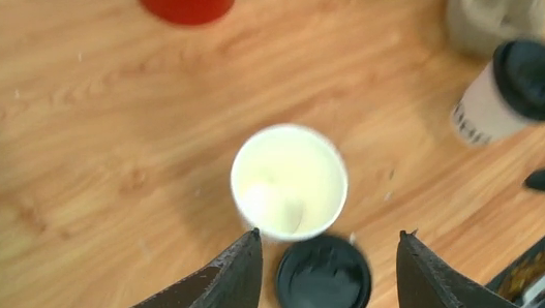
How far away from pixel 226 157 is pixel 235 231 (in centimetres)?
7.4

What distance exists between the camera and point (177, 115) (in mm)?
462

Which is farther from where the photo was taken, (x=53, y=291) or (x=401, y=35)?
(x=401, y=35)

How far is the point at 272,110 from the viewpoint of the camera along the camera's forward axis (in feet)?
1.58

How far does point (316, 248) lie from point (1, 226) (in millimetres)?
271

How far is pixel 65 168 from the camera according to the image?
429mm

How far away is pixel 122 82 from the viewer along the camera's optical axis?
466mm

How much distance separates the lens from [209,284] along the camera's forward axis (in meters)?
0.10

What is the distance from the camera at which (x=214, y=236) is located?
0.43 meters

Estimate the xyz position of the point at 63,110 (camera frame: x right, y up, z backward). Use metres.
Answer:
(-0.191, 0.039, -0.447)

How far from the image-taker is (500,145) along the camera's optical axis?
20.13 inches

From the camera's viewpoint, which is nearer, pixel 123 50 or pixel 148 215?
pixel 148 215

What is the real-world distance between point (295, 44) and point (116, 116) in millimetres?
203

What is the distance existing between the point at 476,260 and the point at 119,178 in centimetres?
37.3

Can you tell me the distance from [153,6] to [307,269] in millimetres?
303

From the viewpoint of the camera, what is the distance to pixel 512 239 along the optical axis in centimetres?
47.2

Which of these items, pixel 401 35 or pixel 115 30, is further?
pixel 401 35

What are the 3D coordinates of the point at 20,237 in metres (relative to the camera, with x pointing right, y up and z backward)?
(-0.211, -0.072, -0.403)

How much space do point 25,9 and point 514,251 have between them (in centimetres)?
56.6

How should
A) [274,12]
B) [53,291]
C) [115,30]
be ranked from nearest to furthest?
[53,291] < [115,30] < [274,12]

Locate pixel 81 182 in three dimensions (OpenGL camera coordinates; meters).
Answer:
(-0.170, -0.027, -0.426)

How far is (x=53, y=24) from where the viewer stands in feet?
1.56

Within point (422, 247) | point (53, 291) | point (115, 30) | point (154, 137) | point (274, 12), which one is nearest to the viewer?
point (422, 247)
